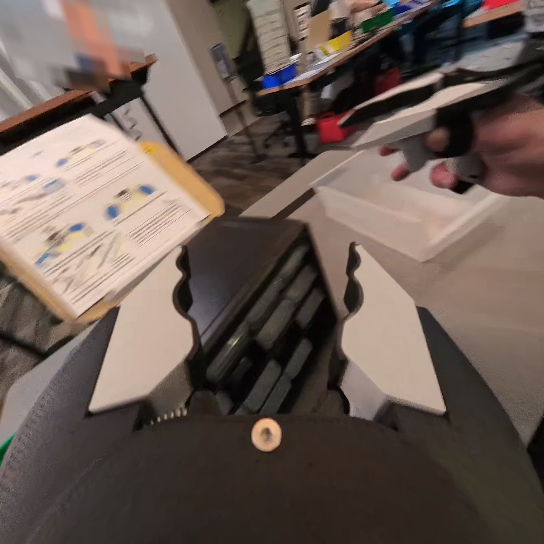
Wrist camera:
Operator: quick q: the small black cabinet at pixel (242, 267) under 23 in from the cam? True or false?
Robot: true
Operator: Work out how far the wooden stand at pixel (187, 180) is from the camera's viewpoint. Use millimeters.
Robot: The wooden stand at pixel (187, 180) sits about 488 mm away.
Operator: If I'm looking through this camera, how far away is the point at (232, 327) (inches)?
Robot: Approximately 8.4 in.
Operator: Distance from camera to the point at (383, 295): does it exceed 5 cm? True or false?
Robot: true
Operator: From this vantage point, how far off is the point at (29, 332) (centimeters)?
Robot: I'd estimate 214.4 cm.
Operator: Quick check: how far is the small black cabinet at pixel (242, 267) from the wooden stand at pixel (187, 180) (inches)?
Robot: Roughly 13.0 in in a straight line.
